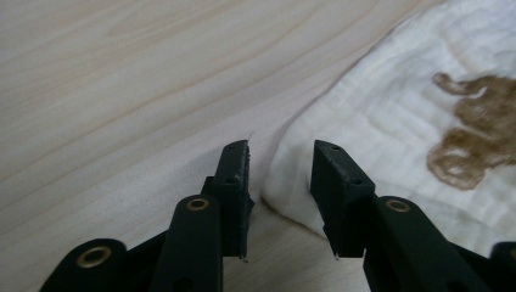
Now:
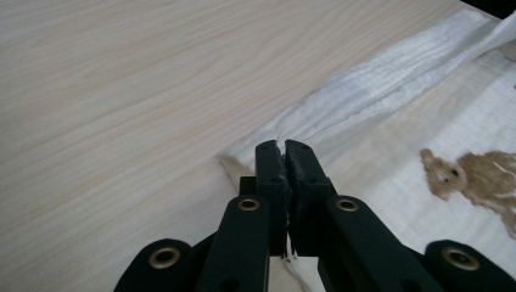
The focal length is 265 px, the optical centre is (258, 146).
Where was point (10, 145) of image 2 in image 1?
[6, 149]
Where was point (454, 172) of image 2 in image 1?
out of view
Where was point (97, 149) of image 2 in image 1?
[138, 166]
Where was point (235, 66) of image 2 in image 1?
[342, 26]
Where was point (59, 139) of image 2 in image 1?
[78, 143]
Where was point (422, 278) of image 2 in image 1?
on the gripper
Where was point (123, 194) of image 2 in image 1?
hidden
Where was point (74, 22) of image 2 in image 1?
out of view
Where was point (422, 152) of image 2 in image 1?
out of view
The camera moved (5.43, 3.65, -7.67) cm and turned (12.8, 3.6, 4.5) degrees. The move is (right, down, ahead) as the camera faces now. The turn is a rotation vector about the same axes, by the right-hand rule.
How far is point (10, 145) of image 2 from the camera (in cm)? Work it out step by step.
Same point in image 1: (6, 149)
Lens distortion: small
With the camera's turn undone = (6, 149) rotated by (-12.8, -3.6, -4.5) degrees = (-35, 235)
Disparity in y = 235 - 145 = 90 px
Pixels from centre = 235 - 146 = 89 px
Depth = (focal length · move down - pixels from centre · move ahead) / disparity = (265 · 3.65 - 89 · (-7.67)) / 90 = (967.25 - (-682.63)) / 90 = 1649.88 / 90 = 18.3 cm
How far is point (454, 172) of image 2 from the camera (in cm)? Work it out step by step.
Same point in image 1: out of view, so can't triangulate
Depth ≈ 18.7 cm
